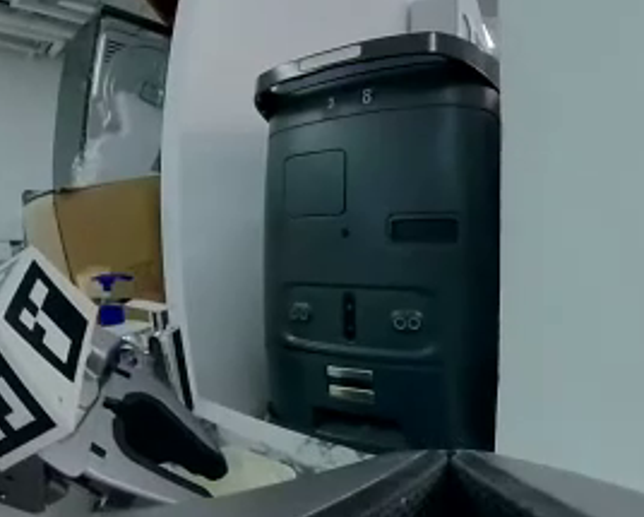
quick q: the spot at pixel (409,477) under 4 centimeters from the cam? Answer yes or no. no
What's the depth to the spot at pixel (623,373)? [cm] 16.7 centimeters
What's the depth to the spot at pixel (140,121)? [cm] 165.0 centimeters
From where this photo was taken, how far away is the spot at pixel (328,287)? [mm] 715 millimeters
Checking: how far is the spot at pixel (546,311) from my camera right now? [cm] 19.8 centimeters
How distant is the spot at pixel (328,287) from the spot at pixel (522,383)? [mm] 520 millimeters
